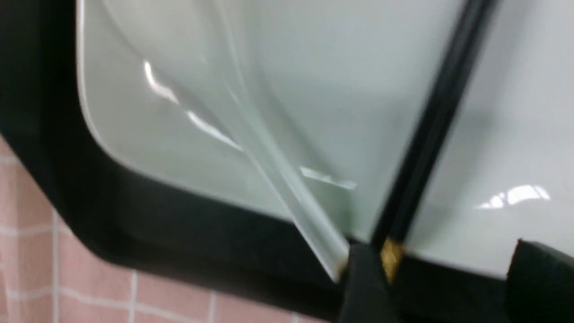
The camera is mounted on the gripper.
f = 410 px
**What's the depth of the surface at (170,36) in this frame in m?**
0.180 metres.

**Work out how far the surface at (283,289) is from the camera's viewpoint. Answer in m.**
0.215 metres.

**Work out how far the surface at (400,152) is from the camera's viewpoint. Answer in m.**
0.182 metres.

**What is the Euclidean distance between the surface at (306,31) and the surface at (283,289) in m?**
0.129 metres.

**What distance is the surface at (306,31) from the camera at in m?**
0.172 metres.

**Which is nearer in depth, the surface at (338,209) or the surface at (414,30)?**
The surface at (414,30).

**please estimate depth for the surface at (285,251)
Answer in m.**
0.208 metres.

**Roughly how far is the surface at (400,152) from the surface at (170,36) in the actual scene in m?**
0.114 metres.

